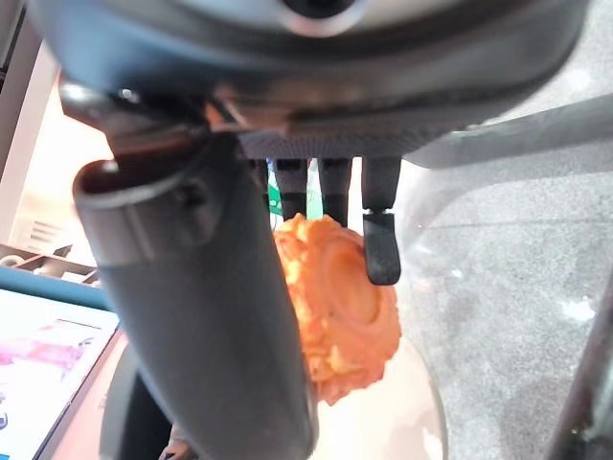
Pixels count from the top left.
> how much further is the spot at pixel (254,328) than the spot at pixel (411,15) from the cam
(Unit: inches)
1.0 inches
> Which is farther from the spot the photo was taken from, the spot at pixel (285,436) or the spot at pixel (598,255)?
The spot at pixel (598,255)
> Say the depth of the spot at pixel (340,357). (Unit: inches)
4.4 inches
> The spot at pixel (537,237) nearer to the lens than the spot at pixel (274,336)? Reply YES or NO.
NO
